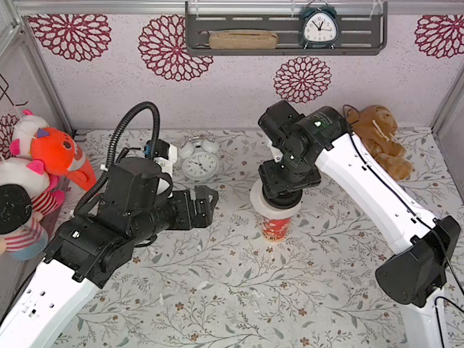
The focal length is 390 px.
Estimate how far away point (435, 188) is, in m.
1.102
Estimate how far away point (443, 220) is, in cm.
53.1
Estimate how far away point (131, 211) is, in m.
0.501
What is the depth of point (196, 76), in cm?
113.4
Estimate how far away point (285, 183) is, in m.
0.740
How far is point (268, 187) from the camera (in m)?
0.747
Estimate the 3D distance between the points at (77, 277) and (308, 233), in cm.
67.4
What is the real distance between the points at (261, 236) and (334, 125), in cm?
47.8
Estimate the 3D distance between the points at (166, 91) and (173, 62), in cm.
10.6
